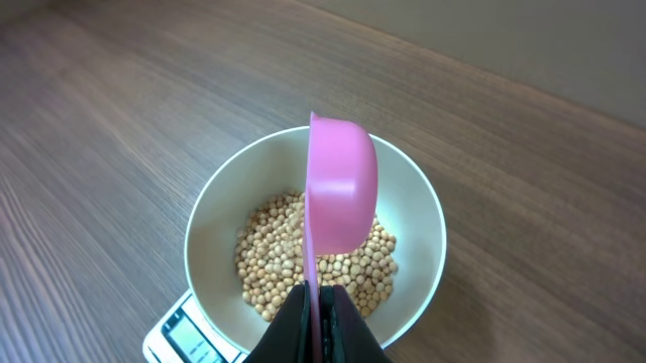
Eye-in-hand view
Query: Between the white bowl near x=414, y=227 and the spot at pixel x=207, y=62, which is at greater depth? Answer in JSON.
Result: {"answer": "spot at pixel x=207, y=62"}
Query: Find which of the spot at pixel x=369, y=300 and the spot at pixel x=213, y=161 lies farther from the camera. Answer in JSON.
Result: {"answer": "spot at pixel x=213, y=161"}
Query: Quick check: how far is the white bowl near x=414, y=227 from the spot at pixel x=207, y=62 in cm? Round it. Answer in JSON.
Result: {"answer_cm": 41}
Query: Is the spot at pixel x=182, y=306 nearer the camera than the spot at pixel x=88, y=201 is? Answer in JSON.
Result: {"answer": true}
Query: camera to the spot at pixel x=214, y=69 distance pls
Give it in cm. Round it. Answer in JSON.
Result: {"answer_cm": 48}
Query: Looking at this photo, what's the depth of the spot at pixel x=558, y=114 in cm? Round it. Answer in JSON.
Result: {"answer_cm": 37}
